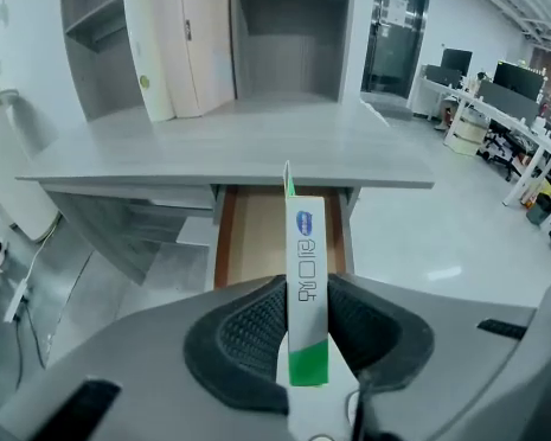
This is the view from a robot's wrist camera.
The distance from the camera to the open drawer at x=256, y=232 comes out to 12.3 in.
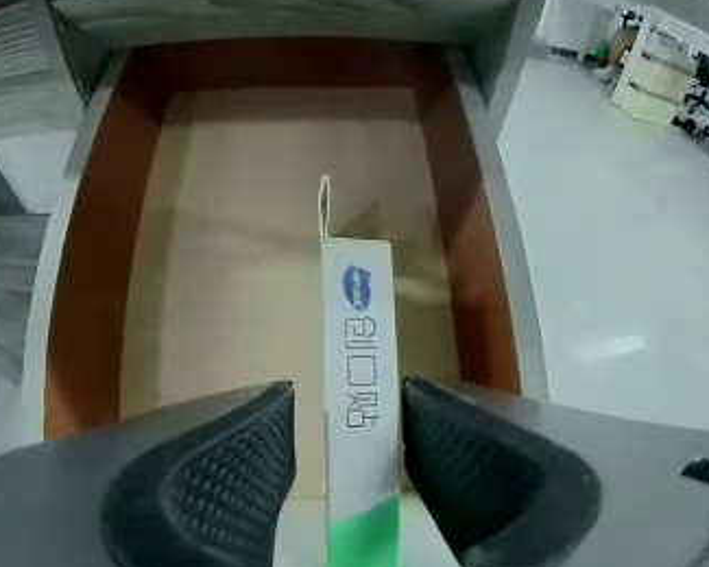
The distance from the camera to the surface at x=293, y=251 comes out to 7.0 in.
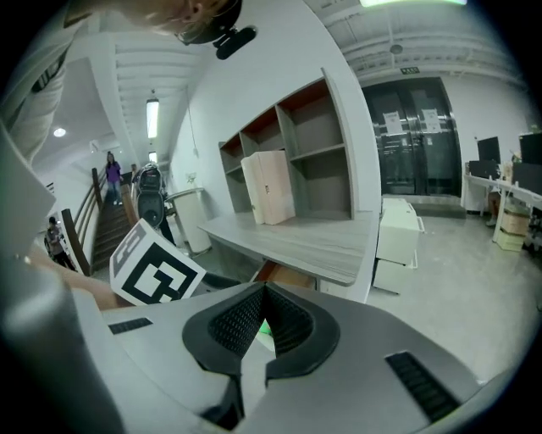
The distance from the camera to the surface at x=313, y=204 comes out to 26.5 in.
